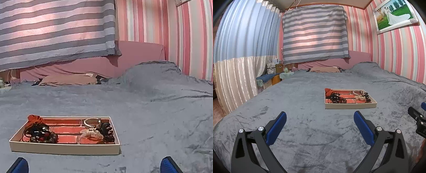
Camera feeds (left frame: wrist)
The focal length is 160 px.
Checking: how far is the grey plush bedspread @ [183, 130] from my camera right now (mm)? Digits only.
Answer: 510
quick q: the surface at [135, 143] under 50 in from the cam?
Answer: Yes
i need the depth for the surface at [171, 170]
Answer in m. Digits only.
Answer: 0.090
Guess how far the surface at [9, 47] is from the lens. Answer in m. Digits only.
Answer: 1.891
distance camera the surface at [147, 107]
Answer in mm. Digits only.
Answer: 865
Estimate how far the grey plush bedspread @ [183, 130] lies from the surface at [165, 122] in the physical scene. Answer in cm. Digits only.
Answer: 11.3
